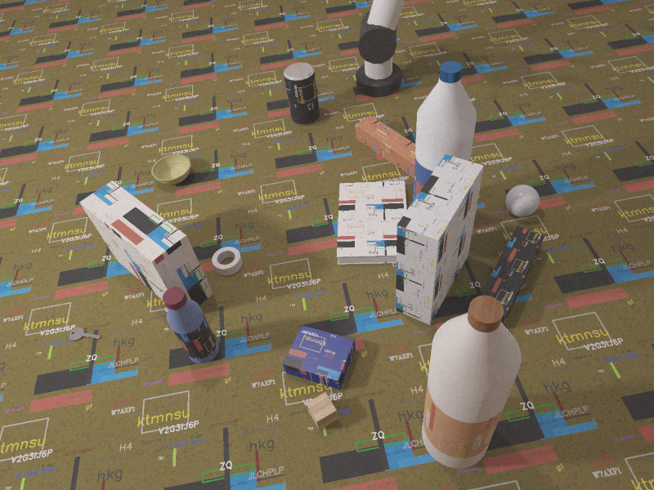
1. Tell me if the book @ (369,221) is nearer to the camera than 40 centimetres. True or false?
False.
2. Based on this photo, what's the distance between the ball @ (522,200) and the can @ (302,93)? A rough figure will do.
51 centimetres.
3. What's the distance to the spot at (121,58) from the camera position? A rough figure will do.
146 centimetres.
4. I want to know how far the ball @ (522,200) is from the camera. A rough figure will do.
91 centimetres.
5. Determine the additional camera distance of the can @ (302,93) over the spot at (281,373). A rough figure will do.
32 centimetres.
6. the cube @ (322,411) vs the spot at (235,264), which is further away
The spot at (235,264).
